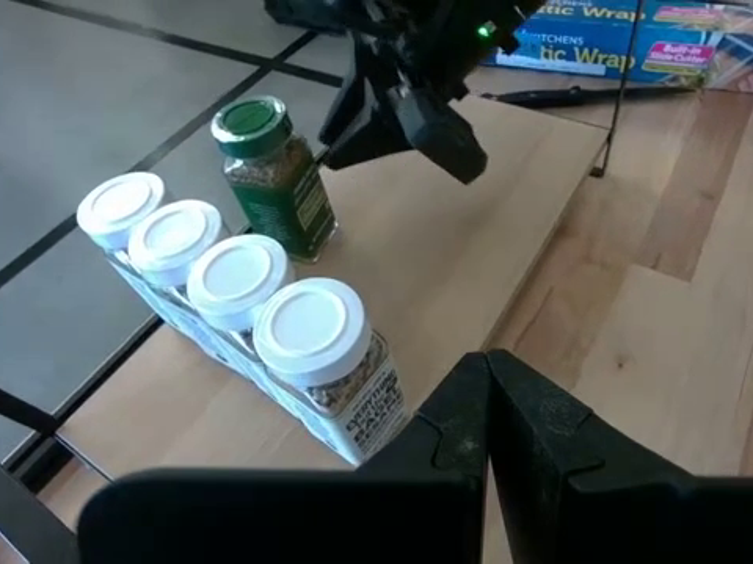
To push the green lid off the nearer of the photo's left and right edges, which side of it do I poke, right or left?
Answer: right
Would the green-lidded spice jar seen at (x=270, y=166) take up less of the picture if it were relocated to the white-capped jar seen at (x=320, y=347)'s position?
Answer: no
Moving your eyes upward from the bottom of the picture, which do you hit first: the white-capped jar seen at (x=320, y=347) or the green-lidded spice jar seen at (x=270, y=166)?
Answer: the white-capped jar
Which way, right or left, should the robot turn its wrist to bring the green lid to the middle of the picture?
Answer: left
